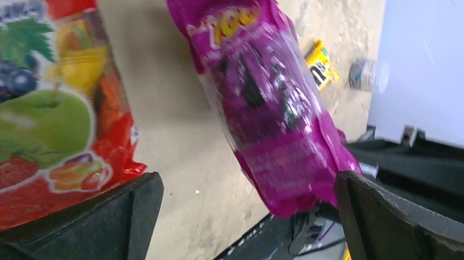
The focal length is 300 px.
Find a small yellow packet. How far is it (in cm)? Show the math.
Location: (325, 75)
Edge pixels: (312, 49), (329, 83)
Apparent size = √((329 − 312)² + (83 − 49)²) = 38 px
True size ≈ 5.0 cm
Depth = focal length × true size ÷ apparent size = 300 × 5.0 ÷ 38 = 39.5 cm
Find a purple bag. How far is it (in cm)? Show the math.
Location: (292, 155)
Edge pixels: (214, 108), (306, 65)
Apparent size = √((306 − 214)² + (108 − 65)²) = 102 px
True size ≈ 5.7 cm
Depth = focal length × true size ÷ apparent size = 300 × 5.7 ÷ 102 = 16.8 cm
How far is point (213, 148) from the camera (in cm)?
29.1
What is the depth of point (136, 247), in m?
0.119
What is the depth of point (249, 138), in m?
0.165
